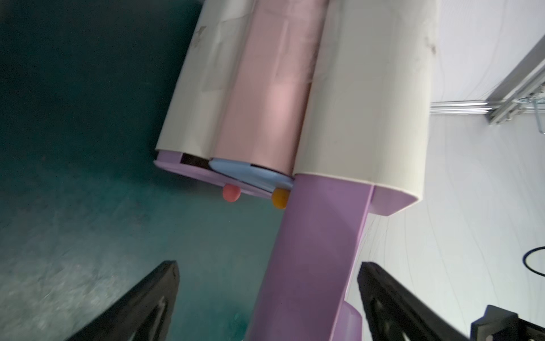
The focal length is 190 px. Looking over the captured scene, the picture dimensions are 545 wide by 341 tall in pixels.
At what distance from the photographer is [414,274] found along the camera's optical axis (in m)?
0.62

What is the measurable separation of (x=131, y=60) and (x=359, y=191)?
0.21 metres

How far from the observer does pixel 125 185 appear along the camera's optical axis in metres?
0.17

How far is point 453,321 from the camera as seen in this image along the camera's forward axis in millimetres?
561

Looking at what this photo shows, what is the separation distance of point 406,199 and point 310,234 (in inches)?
2.13

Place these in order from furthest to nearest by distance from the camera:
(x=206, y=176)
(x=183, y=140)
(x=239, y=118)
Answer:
1. (x=206, y=176)
2. (x=183, y=140)
3. (x=239, y=118)

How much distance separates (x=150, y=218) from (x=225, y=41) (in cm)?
18.1

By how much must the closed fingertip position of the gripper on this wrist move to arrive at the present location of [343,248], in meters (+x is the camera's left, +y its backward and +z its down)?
(-0.038, -0.004, -0.011)

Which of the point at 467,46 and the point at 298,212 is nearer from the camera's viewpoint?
the point at 298,212

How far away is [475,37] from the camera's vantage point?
460 mm

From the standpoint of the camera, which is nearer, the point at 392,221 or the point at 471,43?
the point at 471,43

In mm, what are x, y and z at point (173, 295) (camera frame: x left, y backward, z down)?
(47, -94, 59)

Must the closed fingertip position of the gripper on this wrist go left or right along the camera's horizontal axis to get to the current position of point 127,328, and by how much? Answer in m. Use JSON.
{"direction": "left", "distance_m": 0.049}

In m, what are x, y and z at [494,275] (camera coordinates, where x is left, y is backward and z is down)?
(-0.654, -0.553, 0.296)

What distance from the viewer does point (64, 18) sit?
0.13m

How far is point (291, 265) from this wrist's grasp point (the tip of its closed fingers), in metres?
0.02

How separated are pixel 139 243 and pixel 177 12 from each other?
22.8cm

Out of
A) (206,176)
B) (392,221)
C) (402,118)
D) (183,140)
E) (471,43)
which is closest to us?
(402,118)

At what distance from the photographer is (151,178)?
19.4 cm

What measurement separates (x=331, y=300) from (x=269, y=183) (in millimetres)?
90

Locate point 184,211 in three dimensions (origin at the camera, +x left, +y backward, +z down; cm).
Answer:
(10.4, -23.2, 5.1)

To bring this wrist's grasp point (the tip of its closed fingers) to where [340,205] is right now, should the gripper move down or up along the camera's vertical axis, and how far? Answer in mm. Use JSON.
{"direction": "up", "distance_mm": 31}

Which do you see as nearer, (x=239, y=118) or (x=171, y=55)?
(x=239, y=118)

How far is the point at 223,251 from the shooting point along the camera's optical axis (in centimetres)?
30.3

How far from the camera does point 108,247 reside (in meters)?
0.17

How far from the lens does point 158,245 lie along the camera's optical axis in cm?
20.7
